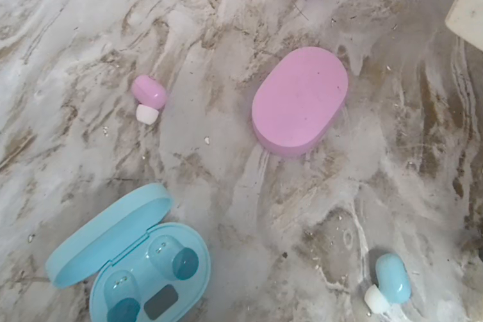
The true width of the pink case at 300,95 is 41 mm.
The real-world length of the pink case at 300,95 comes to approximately 61 mm.
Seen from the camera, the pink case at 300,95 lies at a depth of 226 mm.
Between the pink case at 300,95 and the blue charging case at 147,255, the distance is 106 mm.
